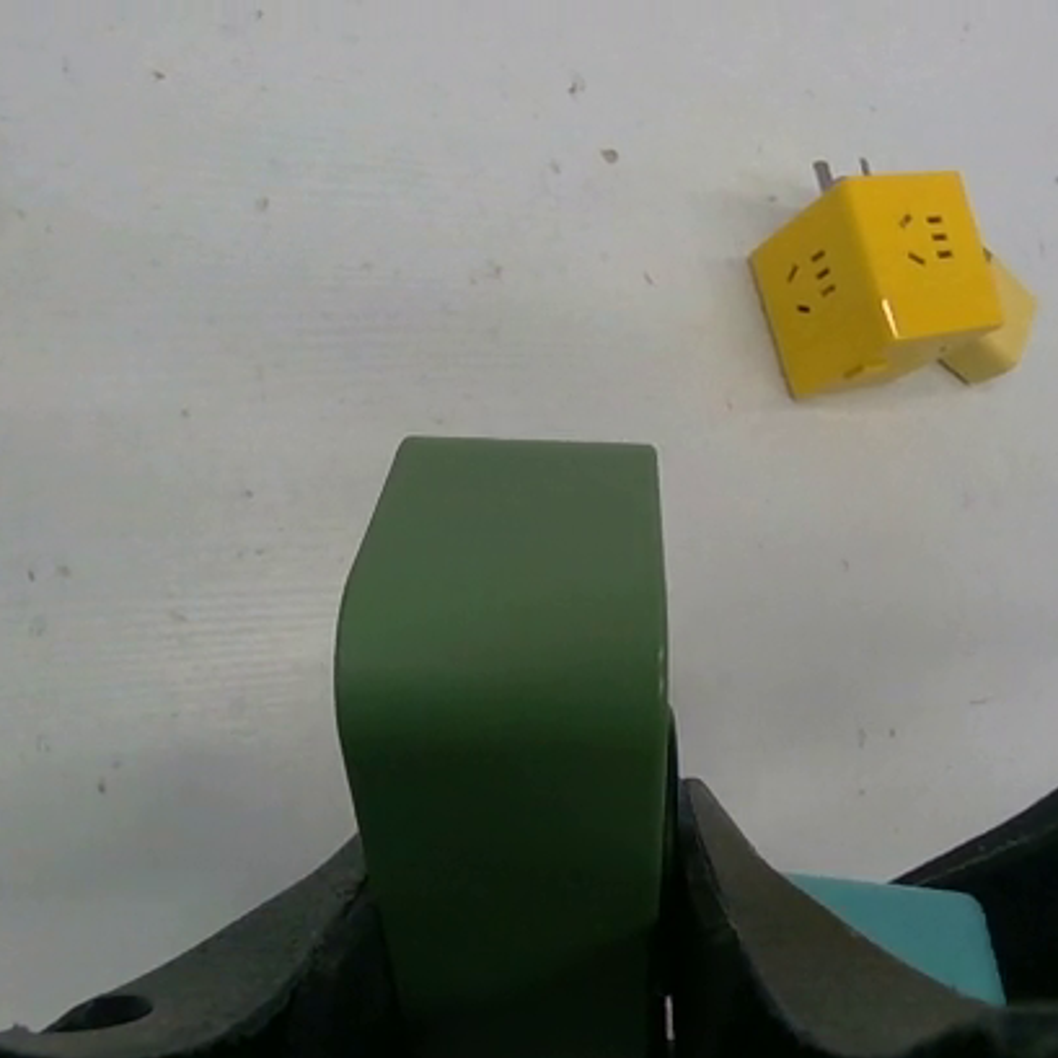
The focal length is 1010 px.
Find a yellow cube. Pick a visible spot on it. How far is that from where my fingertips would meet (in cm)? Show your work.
Where the fingertips would meet: pixel (553, 795), depth: about 14.8 cm
Yellow cube: pixel (878, 283), depth: about 33.5 cm
Ahead = object depth - fingertip depth = 33.5 - 14.8 = 18.7 cm
Right of the fingertips: about 9.8 cm
Down from the fingertips: about -14.0 cm
Total distance = sqrt(ahead^2 + right^2 + down^2) = sqrt(18.7^2 + 9.8^2 + (-14.0)^2) = 25.3 cm
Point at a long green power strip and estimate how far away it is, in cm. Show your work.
Location: (503, 619)
Edges: (363, 840), (663, 840)
Span in the image = 663 - 363 = 300 px
True span: about 2.7 cm
Distance = focal length * true span / span in the image = 1010 * 2.7 / 300 = 9.1 cm
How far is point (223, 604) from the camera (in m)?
0.284
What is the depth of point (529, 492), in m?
0.101
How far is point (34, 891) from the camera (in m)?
0.254
